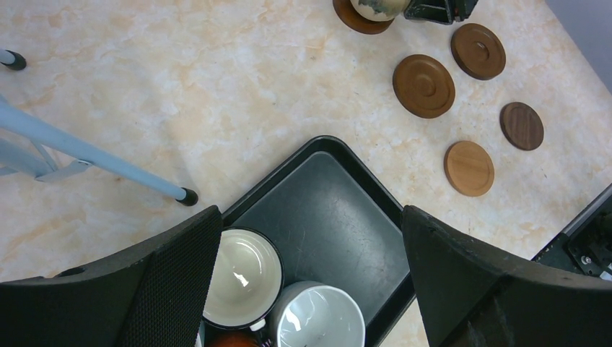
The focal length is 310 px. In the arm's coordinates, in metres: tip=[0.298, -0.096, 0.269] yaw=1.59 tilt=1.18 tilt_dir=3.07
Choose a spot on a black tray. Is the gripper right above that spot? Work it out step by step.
Black tray: pixel (320, 206)
Going straight down, the gripper lands at: (273, 242)
Gap right in the image ≈ 0.070 m
Gap up in the image ≈ 0.057 m
Image right, in the arm's axes = (cos(yaw), sin(yaw)) = (cos(1.59), sin(1.59)) = (-0.019, 1.000)
Image up, in the arm's axes = (-sin(yaw), cos(yaw)) = (-1.000, -0.019)
Move = gap right × image right + gap up × image up = 0.070 × (-0.019, 1.000) + 0.057 × (-1.000, -0.019) = (-0.058, 0.069) m
Goal = tip + move = (0.298, -0.096) + (-0.058, 0.069) = (0.240, -0.027) m
Length of the move = √((-0.058)² + 0.069²) = 0.090 m
Lined up (within 0.02 m)? 0.090 ≥ 0.02, so no
